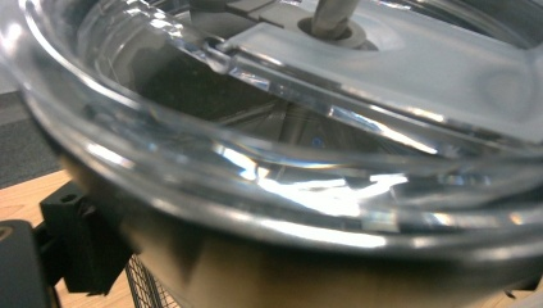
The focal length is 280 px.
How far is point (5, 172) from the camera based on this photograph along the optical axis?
1.12 meters

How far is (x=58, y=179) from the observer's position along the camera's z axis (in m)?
0.36

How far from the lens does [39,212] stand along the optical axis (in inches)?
12.68

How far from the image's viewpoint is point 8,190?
341 millimetres

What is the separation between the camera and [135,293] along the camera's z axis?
0.851 ft

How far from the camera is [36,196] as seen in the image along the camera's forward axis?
0.34 meters
